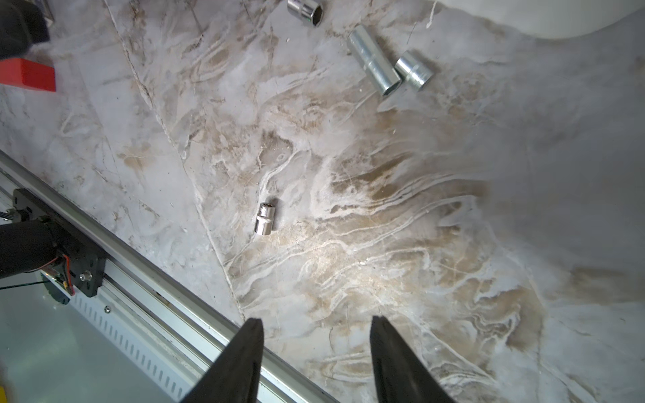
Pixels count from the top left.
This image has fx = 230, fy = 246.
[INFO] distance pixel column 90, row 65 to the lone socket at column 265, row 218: 0.29 m
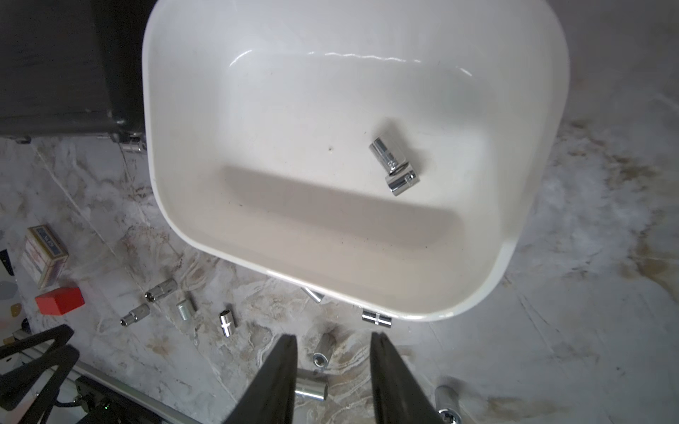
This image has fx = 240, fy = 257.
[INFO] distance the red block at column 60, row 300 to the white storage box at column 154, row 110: 0.40 m
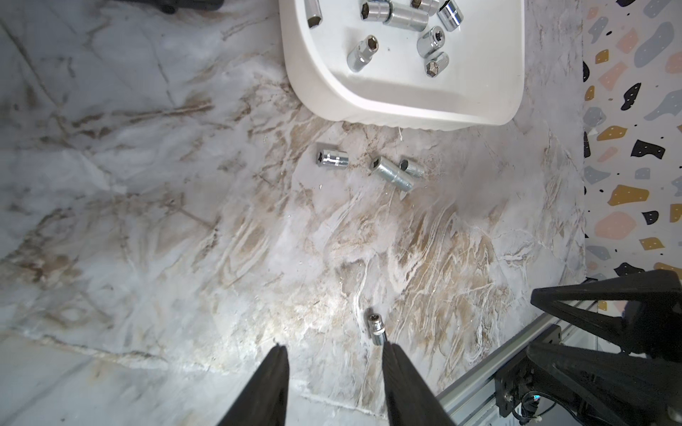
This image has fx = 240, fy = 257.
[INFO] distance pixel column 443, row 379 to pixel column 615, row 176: 0.54 m
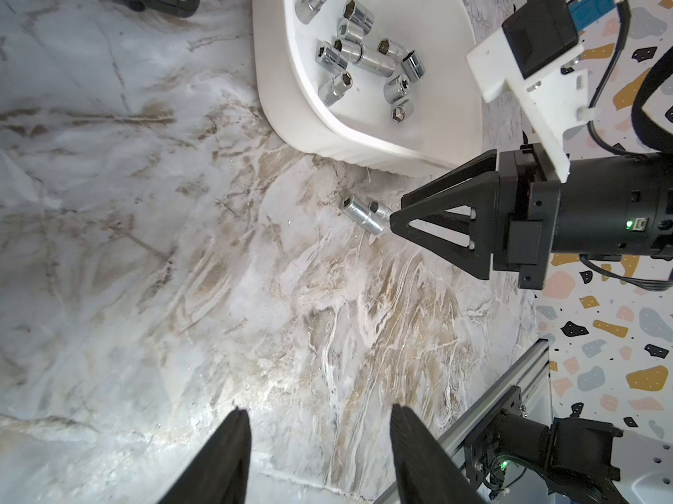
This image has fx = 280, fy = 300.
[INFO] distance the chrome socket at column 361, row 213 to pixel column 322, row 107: 0.11 m
